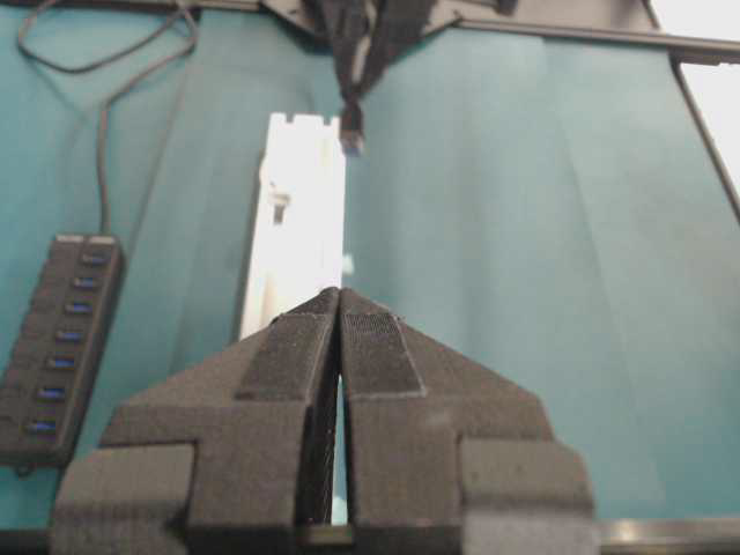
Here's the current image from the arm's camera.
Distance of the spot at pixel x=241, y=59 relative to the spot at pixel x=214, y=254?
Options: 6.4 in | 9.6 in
9.6 in
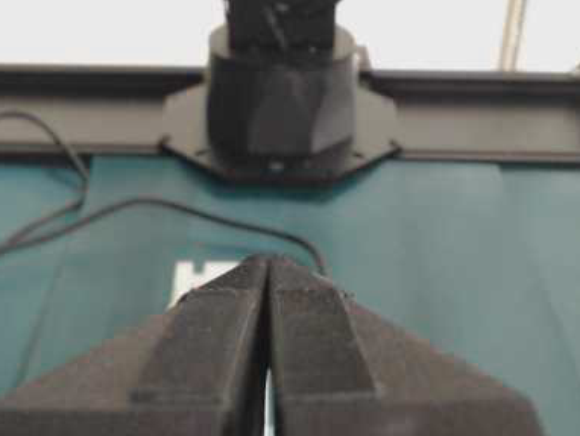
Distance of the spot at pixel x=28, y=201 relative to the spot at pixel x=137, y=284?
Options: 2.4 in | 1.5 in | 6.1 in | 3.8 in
6.1 in
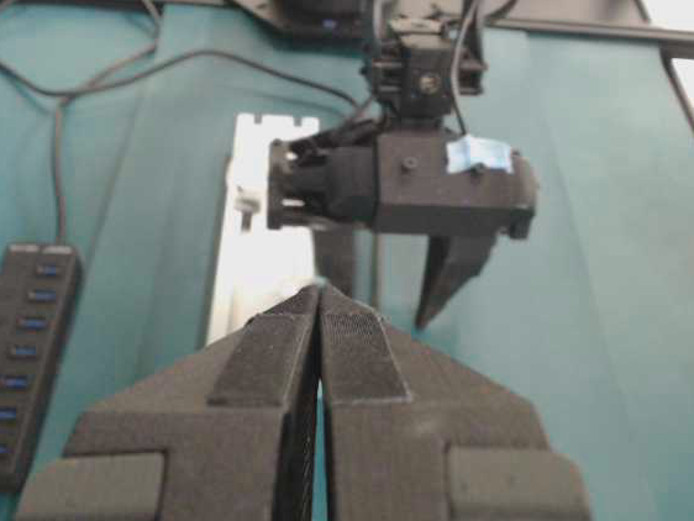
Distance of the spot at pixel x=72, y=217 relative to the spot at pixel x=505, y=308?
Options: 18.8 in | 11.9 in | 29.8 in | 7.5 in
11.9 in
